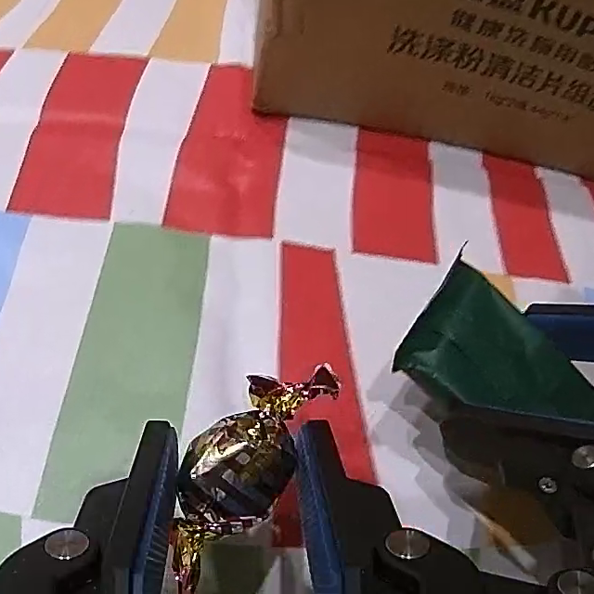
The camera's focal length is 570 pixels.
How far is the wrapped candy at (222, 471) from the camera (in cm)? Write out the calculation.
Physical size ≈ 2.1 cm
Opposite edges: (185, 450), (275, 503)
Apparent size = √((275 − 185)² + (503 − 450)²) = 104 px
Depth = focal length × physical size ÷ apparent size = 570 × 2.1 ÷ 104 = 11.5 cm
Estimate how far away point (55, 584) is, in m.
0.067
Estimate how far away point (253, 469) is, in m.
0.109
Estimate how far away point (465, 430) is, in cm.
14.1
